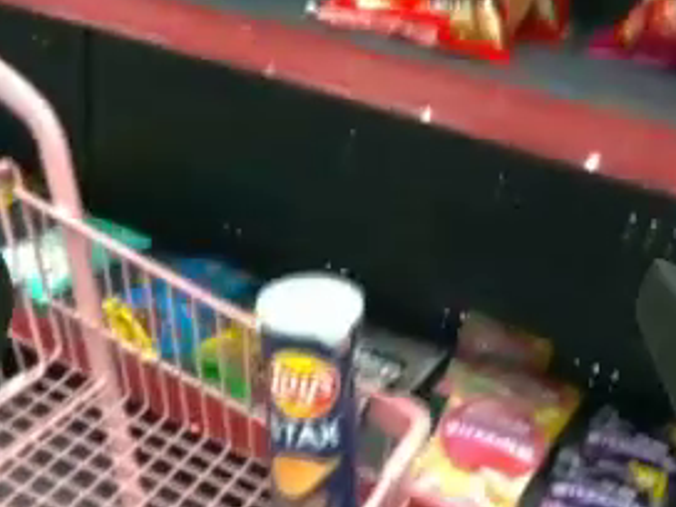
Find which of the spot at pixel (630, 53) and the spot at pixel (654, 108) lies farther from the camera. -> spot at pixel (630, 53)
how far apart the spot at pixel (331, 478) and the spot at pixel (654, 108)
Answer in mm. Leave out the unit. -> 347
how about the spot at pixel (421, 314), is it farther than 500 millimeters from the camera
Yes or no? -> Yes.
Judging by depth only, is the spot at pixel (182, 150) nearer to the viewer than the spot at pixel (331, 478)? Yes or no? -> No.
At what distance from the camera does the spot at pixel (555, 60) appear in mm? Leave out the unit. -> 701
